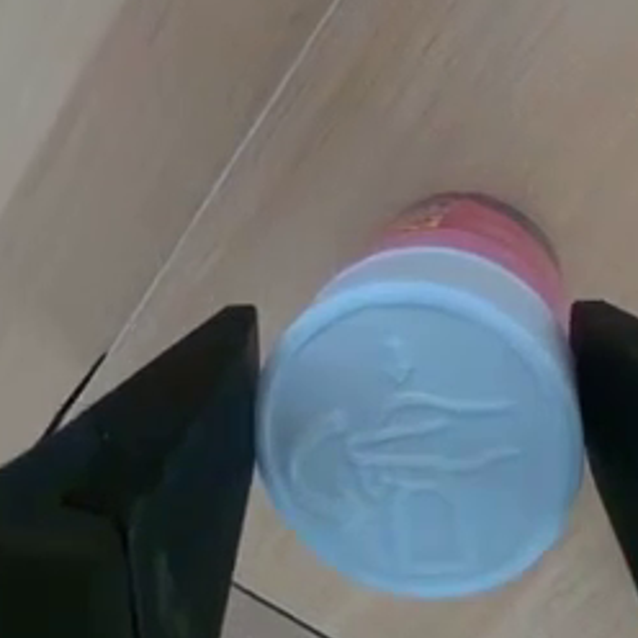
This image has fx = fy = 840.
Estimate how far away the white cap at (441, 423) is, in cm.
9.5
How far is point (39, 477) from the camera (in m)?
0.063
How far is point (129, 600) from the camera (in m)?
0.059
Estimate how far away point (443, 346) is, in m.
0.092
